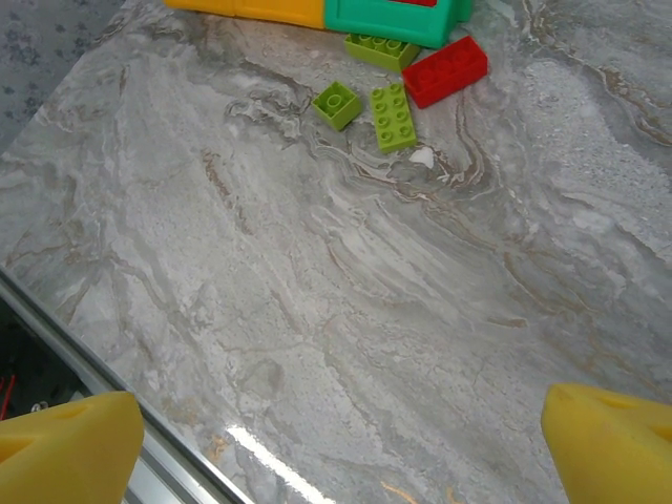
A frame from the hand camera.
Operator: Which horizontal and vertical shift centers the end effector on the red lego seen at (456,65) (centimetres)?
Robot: 9.9 cm to the right and 6.8 cm up
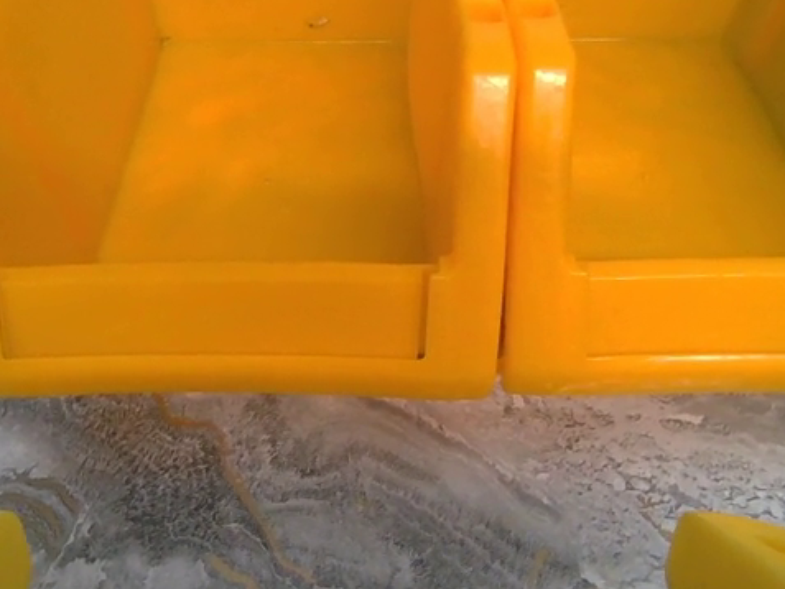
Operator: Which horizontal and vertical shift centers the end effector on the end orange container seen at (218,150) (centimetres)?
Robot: 4.4 cm to the left and 2.5 cm up
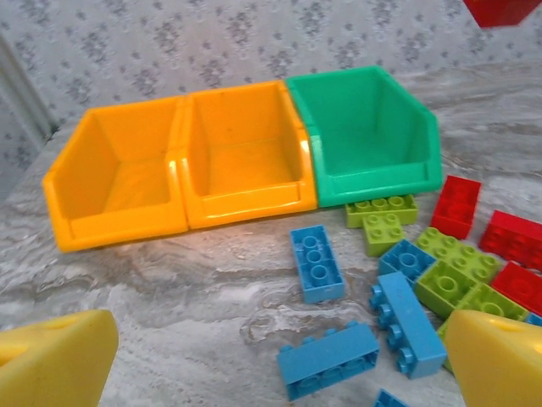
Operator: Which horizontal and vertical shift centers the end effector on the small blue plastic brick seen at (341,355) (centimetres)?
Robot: 3.9 cm to the right and 10.1 cm down
